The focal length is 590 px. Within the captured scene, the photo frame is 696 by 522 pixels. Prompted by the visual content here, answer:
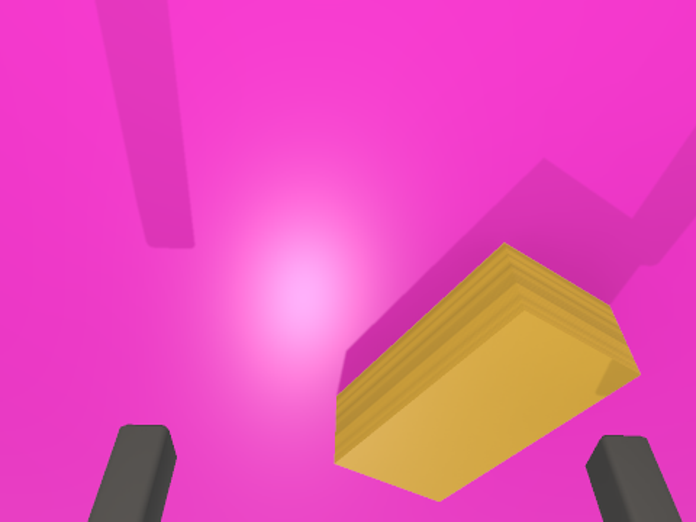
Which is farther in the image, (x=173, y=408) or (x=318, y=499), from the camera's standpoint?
(x=318, y=499)

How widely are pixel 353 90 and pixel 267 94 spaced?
0.57 inches

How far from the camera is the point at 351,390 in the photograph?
0.15 meters

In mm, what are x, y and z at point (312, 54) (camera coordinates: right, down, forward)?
(-6, -33, 96)

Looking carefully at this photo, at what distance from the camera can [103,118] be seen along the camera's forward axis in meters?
0.10

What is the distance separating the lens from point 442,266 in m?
0.12

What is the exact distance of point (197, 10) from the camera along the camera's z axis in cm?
9.2

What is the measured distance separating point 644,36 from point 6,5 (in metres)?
0.10

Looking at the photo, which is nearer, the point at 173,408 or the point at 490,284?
the point at 490,284

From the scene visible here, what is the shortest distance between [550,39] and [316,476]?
0.14 metres

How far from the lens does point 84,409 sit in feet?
0.52

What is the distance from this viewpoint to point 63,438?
0.554 ft

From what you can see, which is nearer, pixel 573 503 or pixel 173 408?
pixel 173 408

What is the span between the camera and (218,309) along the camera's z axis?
0.13 metres

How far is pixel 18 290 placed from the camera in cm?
13.1

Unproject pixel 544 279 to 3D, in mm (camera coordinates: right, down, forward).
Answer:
(40, 4, 120)

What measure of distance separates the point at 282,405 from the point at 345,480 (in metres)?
0.04

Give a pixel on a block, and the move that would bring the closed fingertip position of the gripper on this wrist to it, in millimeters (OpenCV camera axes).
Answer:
(480, 377), offset (19, -13, 2)
